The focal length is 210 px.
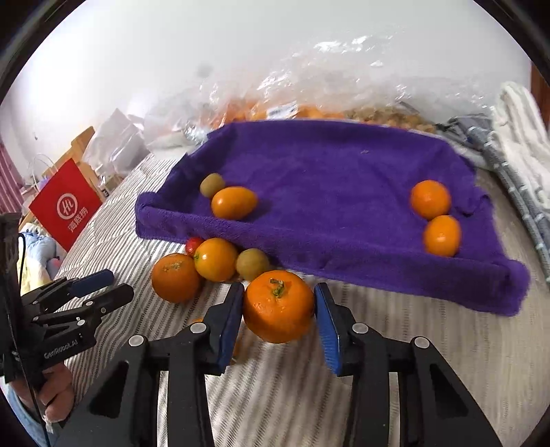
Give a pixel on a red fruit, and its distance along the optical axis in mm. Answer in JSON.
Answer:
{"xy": [193, 244], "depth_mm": 163}

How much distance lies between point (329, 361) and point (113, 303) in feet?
0.555

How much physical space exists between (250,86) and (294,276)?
0.403 m

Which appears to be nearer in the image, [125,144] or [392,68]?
[392,68]

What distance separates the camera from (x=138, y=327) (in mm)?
140

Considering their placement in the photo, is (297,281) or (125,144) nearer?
(297,281)

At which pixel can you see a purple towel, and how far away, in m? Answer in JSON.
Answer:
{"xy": [329, 179], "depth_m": 0.217}

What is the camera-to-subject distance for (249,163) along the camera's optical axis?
0.264 meters

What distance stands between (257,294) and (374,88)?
357 millimetres

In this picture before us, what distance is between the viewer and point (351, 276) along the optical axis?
139mm

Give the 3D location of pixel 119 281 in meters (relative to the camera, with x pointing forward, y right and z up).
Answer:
(0.176, -0.172, -0.051)

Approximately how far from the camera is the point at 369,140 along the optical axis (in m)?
0.241

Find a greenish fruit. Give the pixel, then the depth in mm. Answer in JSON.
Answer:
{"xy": [212, 183], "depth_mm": 211}

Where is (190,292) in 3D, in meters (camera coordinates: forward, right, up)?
(0.144, -0.066, -0.044)

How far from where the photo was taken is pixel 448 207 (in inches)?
5.61

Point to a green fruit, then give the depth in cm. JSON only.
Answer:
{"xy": [252, 263], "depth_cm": 14.5}

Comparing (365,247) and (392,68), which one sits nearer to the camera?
(365,247)

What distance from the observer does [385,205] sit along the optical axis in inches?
7.07

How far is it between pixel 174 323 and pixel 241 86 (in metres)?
0.440

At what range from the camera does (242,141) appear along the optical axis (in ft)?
0.950

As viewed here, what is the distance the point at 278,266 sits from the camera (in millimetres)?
162
